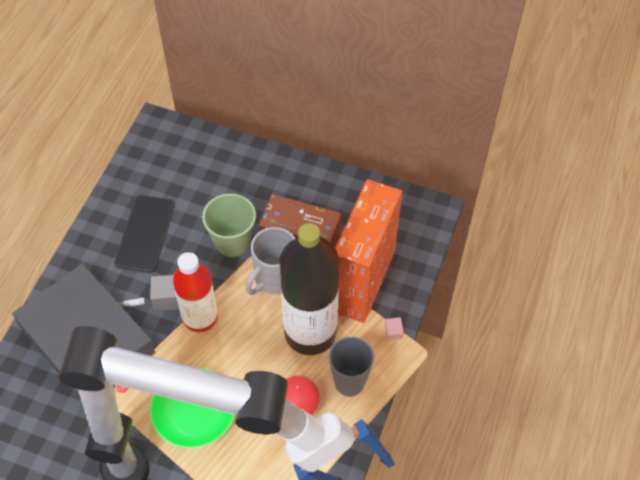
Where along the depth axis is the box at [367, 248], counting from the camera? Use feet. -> Roughly 4.9 feet
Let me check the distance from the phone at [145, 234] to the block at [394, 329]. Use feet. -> Roughly 1.5 feet
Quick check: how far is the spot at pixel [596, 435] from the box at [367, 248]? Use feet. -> Roughly 3.7 feet
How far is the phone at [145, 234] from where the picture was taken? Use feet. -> Roughly 5.7 feet
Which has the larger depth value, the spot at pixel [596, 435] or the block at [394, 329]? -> The spot at pixel [596, 435]
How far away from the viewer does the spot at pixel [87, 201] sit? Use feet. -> Roughly 5.8 feet
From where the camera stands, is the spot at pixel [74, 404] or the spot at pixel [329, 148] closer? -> The spot at pixel [74, 404]
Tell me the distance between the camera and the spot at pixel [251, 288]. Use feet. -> Roughly 5.3 feet
